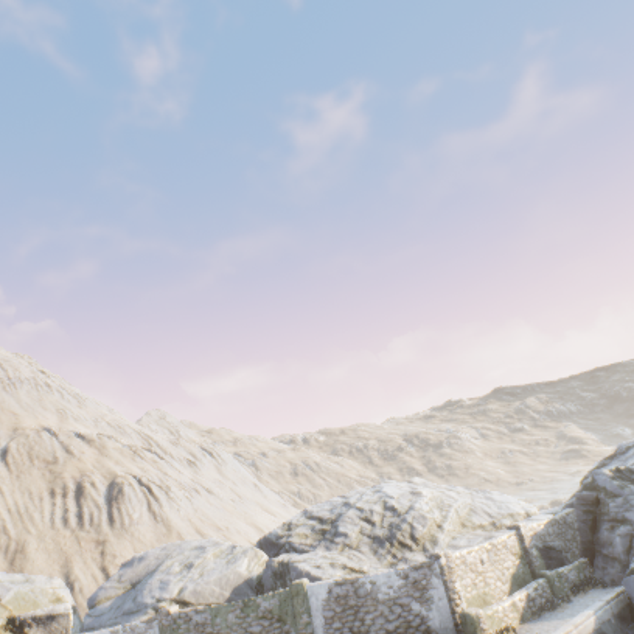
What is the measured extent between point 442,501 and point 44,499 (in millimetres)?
40254

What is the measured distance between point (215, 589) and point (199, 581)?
869 millimetres

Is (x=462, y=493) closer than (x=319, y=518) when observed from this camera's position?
No

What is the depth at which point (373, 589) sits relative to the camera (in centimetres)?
2007

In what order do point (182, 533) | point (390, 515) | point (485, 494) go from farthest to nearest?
point (182, 533) > point (485, 494) > point (390, 515)

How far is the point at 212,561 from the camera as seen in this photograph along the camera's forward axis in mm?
26477

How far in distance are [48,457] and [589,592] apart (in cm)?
5628

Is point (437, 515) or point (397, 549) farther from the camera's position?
point (437, 515)

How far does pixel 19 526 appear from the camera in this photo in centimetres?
4568

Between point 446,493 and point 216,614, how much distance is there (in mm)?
18513

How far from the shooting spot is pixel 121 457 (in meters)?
62.1

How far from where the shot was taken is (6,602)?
24.3 meters

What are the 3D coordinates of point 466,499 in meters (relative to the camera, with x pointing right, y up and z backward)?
(10.20, -12.49, -33.97)

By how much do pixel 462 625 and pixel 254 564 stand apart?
465 inches

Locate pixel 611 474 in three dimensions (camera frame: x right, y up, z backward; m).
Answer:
(14.67, -7.91, -24.89)

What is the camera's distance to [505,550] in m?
22.5

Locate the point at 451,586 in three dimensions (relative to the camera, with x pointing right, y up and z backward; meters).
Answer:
(5.20, -10.48, -19.37)

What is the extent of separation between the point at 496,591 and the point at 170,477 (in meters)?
48.7

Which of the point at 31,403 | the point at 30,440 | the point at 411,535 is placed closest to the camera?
the point at 411,535

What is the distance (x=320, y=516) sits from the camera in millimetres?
31900

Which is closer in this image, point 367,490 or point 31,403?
point 367,490

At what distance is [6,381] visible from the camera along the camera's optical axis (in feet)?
249

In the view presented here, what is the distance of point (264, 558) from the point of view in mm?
27238
